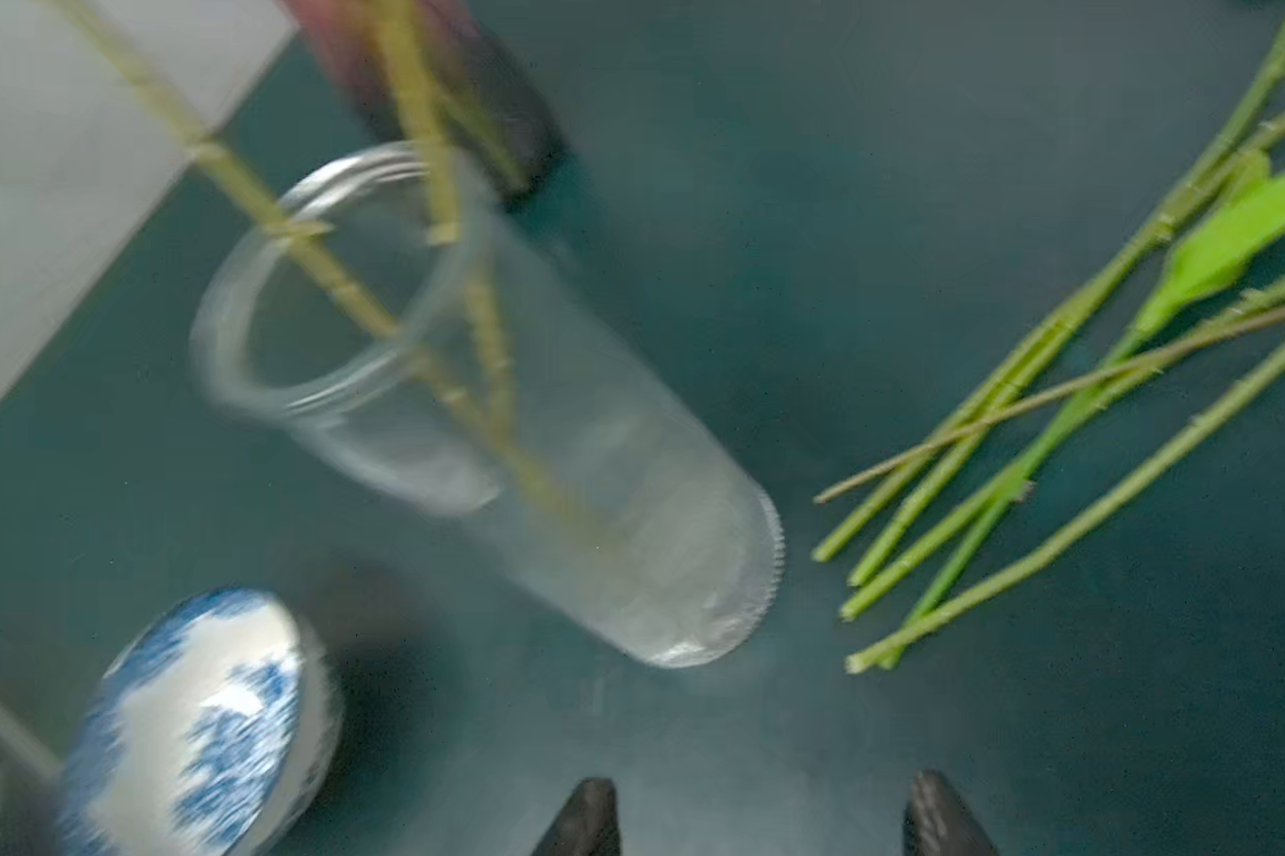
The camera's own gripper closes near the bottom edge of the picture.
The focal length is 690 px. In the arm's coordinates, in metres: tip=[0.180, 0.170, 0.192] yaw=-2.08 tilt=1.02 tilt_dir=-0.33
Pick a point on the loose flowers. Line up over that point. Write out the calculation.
Loose flowers: at (1269, 222)
Where the gripper would land: (892, 851)
Offset right in the image ~ 0.184 m
Offset up in the image ~ 0.220 m
Image right, in the arm's axes = (cos(yaw), sin(yaw)) = (cos(-2.08), sin(-2.08)) = (-0.487, -0.873)
Image up, in the arm's axes = (-sin(yaw), cos(yaw)) = (0.873, -0.487)
Move = offset right * image right + offset up * image up = 0.184 * (-0.487, -0.873) + 0.220 * (0.873, -0.487) = (0.102, -0.268) m
Goal = tip + move = (0.180, 0.170) + (0.102, -0.268) = (0.282, -0.098) m
Distance to move = sqrt(0.102**2 + (-0.268)**2) = 0.287 m
Lined up to begin with (within 0.02 m)? 0.287 >= 0.02, so no
